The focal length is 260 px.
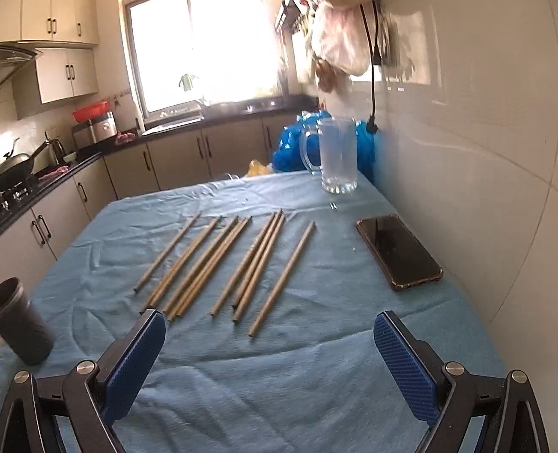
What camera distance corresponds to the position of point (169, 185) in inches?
63.58

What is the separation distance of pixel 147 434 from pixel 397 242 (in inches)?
15.56

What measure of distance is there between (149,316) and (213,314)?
210 millimetres

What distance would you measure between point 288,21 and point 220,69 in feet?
2.430

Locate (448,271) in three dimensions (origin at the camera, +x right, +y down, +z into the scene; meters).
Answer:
(0.348, 0.088, 0.452)

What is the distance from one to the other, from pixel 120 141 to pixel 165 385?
1.908 m

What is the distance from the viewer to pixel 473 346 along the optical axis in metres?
0.204

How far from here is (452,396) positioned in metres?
0.050

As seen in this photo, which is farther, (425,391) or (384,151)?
(384,151)

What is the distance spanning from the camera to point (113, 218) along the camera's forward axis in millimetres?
565

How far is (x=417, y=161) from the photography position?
20.95 inches

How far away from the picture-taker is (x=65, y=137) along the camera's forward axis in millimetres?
1513

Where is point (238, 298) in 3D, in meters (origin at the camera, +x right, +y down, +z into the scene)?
(-0.050, 0.088, 0.312)

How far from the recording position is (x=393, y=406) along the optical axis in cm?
17.5

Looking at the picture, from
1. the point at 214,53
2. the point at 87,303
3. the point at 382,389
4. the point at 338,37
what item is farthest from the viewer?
the point at 214,53

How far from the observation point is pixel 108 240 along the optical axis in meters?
0.473

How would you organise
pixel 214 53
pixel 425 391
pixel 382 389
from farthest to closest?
pixel 214 53
pixel 382 389
pixel 425 391

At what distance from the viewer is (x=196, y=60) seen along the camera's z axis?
68.60 inches

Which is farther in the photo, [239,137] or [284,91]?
[284,91]

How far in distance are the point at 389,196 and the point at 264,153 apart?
99.2 centimetres

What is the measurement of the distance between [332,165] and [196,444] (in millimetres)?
527

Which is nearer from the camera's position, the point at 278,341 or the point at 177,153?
the point at 278,341

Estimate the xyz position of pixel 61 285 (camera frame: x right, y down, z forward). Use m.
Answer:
(-0.397, 0.105, 0.350)
